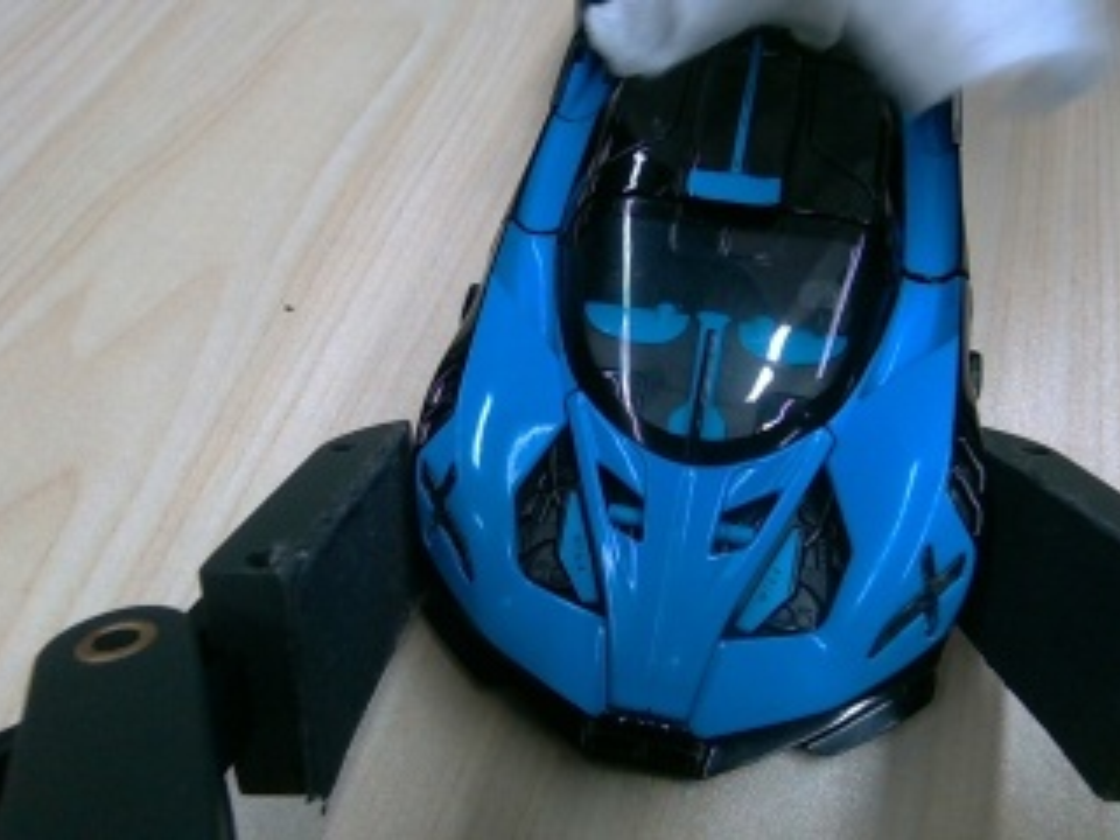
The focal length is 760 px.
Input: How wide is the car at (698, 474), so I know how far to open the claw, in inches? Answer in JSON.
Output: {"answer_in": 2.4}
